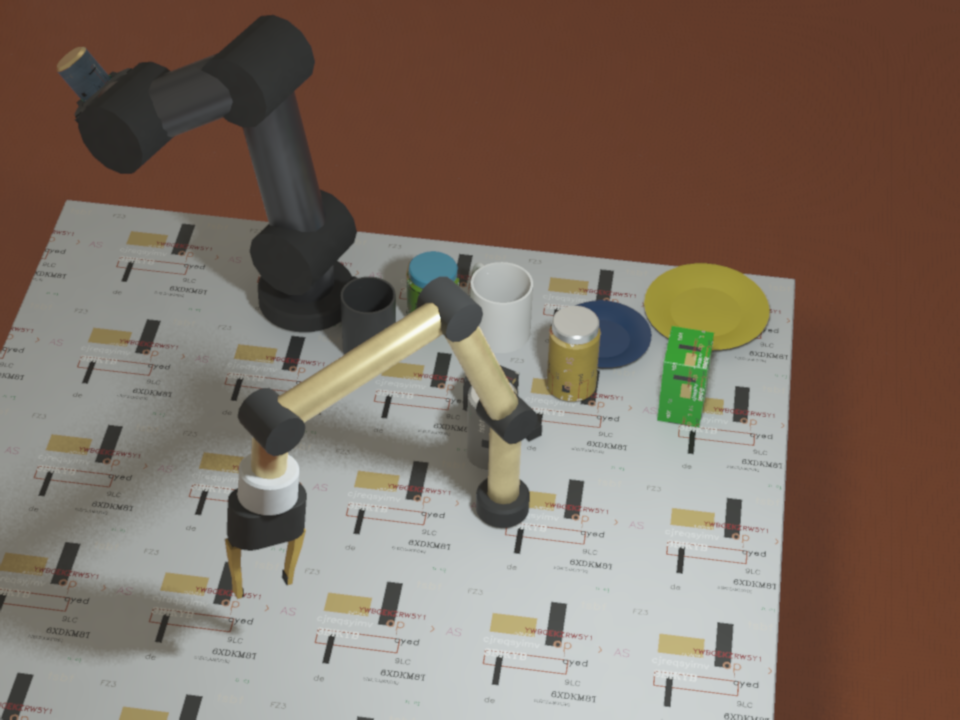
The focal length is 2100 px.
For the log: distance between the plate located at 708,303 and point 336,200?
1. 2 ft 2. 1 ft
1. 2 ft
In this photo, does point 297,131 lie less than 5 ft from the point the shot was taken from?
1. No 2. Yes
1. No
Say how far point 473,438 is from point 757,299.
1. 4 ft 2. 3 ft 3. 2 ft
3. 2 ft
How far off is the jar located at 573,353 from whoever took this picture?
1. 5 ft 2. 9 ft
2. 9 ft
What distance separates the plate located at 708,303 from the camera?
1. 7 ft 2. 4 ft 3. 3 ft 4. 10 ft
4. 10 ft
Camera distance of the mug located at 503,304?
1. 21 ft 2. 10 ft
2. 10 ft
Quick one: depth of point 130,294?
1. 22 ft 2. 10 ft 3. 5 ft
2. 10 ft
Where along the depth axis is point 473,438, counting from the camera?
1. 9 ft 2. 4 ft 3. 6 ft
1. 9 ft
